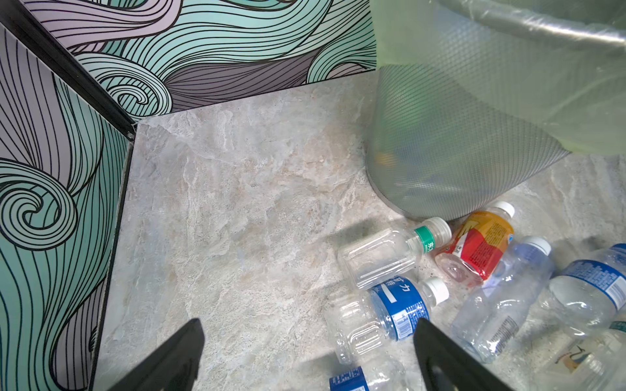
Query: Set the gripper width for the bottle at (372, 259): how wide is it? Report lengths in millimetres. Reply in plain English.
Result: Approximately 71 mm.
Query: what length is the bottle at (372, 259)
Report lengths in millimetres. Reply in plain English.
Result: Approximately 165 mm.
